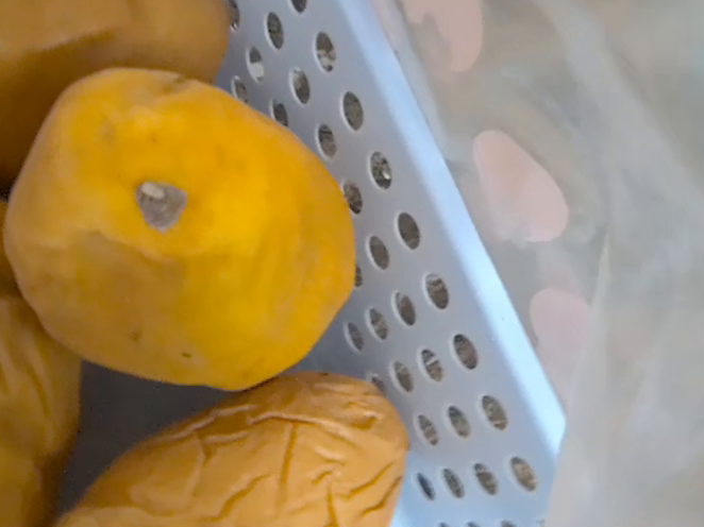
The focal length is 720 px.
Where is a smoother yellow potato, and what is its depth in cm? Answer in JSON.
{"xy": [178, 224], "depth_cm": 11.9}
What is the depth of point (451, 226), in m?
0.155
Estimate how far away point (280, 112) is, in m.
0.188
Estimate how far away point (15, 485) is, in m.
0.139
